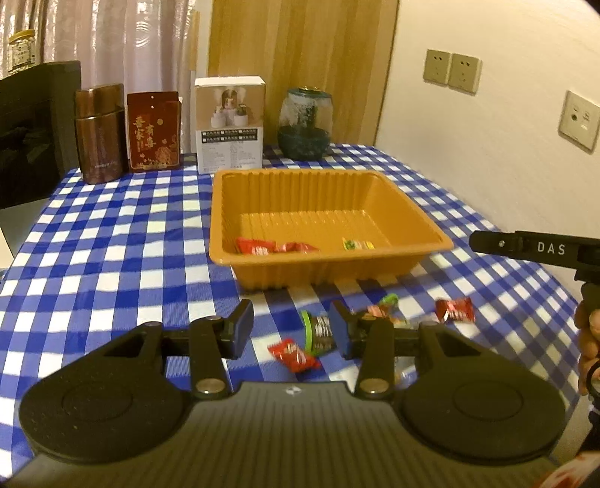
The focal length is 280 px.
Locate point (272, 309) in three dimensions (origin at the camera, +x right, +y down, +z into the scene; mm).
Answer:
(-21, 74, 283)

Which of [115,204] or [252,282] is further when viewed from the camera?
[115,204]

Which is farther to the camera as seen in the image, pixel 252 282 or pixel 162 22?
pixel 162 22

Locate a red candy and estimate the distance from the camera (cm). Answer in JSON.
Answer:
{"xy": [294, 354], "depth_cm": 22.2}

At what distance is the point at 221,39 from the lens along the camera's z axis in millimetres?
497

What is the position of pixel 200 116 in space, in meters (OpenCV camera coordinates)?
(-0.171, -0.224, 0.470)

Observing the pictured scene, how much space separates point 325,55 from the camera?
23.88 inches

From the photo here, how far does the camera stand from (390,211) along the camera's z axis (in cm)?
40.6

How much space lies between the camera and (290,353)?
0.734 feet

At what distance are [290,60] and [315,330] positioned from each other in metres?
0.620

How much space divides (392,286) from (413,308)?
0.040 metres

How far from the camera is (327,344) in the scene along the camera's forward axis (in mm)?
236

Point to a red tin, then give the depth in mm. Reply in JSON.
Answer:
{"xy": [154, 131], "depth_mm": 475}

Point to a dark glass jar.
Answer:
(305, 124)

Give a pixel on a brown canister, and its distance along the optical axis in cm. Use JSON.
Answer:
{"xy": [99, 135], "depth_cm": 41.5}

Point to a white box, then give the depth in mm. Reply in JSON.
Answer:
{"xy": [229, 124], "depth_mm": 496}

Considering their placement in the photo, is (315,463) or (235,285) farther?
(235,285)

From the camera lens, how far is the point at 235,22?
482 millimetres

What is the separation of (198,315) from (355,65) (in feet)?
2.365

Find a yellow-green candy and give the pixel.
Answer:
(358, 244)

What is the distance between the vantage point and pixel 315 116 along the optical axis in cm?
57.6

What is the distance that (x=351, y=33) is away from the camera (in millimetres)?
586

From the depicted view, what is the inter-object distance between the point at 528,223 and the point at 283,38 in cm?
67.7
